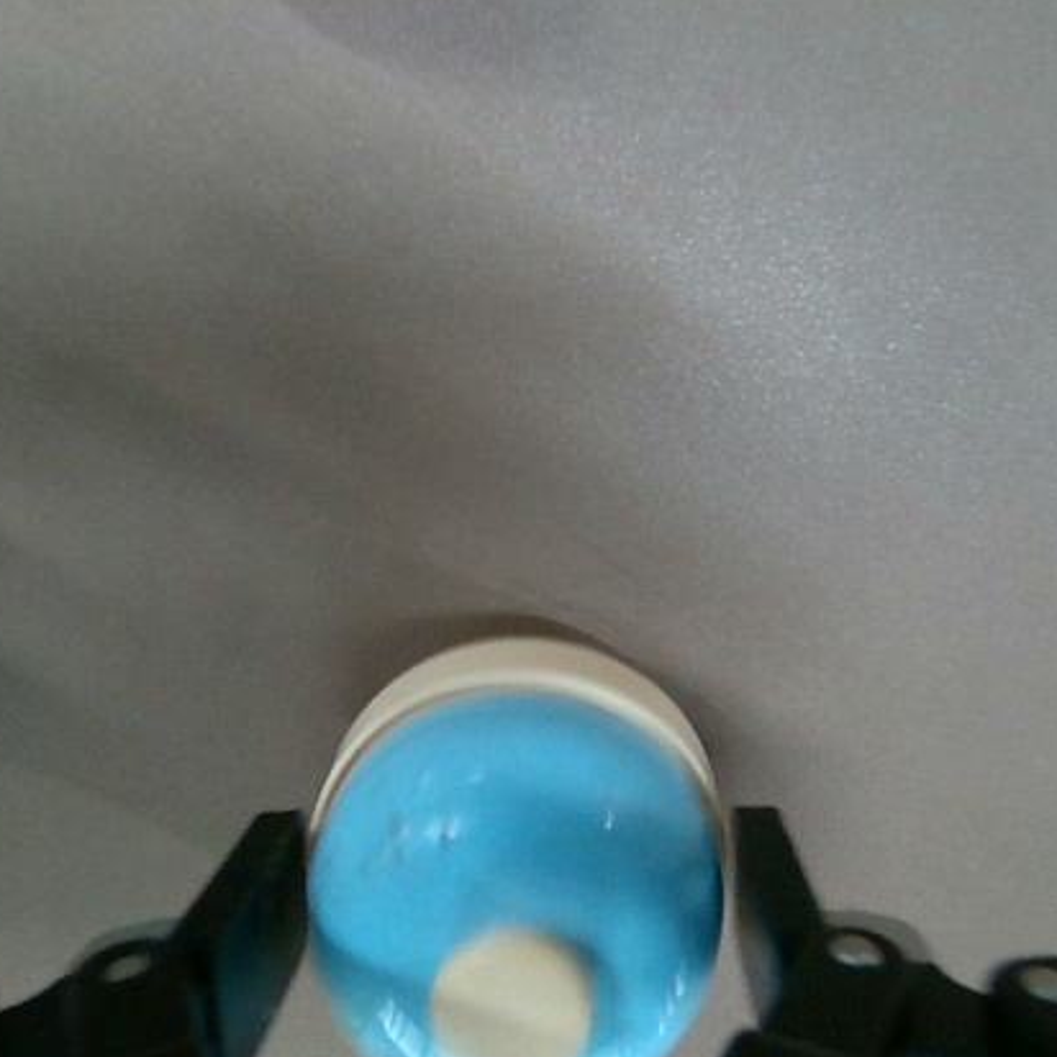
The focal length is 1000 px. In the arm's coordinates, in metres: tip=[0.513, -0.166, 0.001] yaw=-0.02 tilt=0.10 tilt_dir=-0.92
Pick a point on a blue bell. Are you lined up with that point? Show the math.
Blue bell: pixel (516, 868)
Going straight down, the gripper lands at: (517, 847)
Offset right in the image ≈ 0.000 m
Offset up in the image ≈ 0.020 m (as if seen from straight overhead; perspective puts the point's pixel below the landing spot)
Image right, in the arm's axes = (cos(yaw), sin(yaw)) = (cos(-0.02), sin(-0.02)) = (1.000, -0.020)
Image up, in the arm's axes = (-sin(yaw), cos(yaw)) = (0.020, 1.000)
Move = offset right × image right + offset up × image up = 0.000 × (1.000, -0.020) + 0.020 × (0.020, 1.000) = (0.000, 0.020) m
Target = tip + move = (0.513, -0.166) + (0.000, 0.020) = (0.513, -0.146) m
Distance to move = √(0.000² + 0.020²) = 0.02000 m
Lined up (within 0.02 m)? 0.02000 ≥ 0.02, so no
